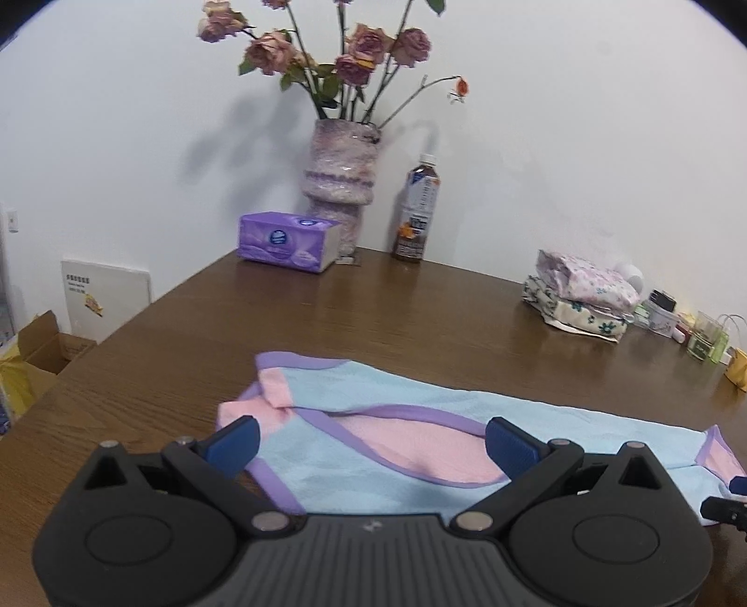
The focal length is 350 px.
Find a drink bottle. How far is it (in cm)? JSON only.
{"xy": [417, 210], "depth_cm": 60.9}
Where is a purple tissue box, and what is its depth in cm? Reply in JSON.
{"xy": [287, 240], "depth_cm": 46.9}
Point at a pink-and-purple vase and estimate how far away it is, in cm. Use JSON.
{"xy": [340, 186], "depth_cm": 55.0}
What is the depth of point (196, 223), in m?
0.71
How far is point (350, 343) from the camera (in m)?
0.34
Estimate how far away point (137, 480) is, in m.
0.06
